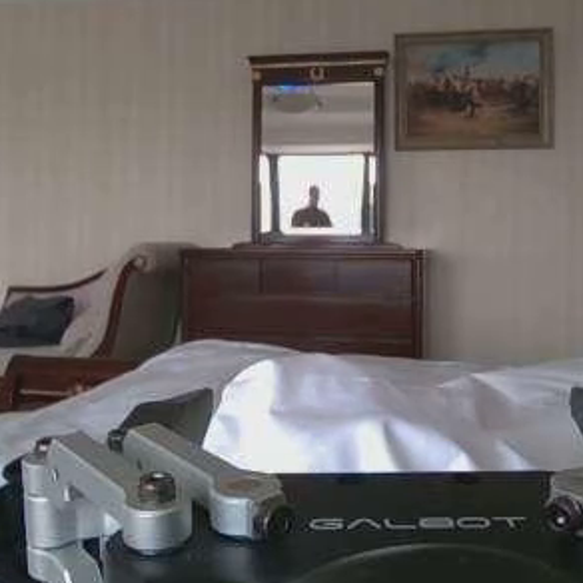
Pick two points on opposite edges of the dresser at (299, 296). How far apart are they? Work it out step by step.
Physical size ≈ 114.3 cm
Opposite edges: (183, 292), (422, 302)
Size in pixels = √((422 − 183)² + (302 − 292)²) = 239 px
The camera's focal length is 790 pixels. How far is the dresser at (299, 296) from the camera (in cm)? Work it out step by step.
Depth = focal length × physical size / size in pixels = 790 × 114.3 / 239 = 377.8 cm
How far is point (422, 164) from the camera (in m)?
4.075
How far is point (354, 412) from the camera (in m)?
0.494
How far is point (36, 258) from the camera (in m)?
4.423
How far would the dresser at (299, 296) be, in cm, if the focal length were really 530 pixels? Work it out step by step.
Depth = focal length × physical size / size in pixels = 530 × 114.3 / 239 = 253.5 cm
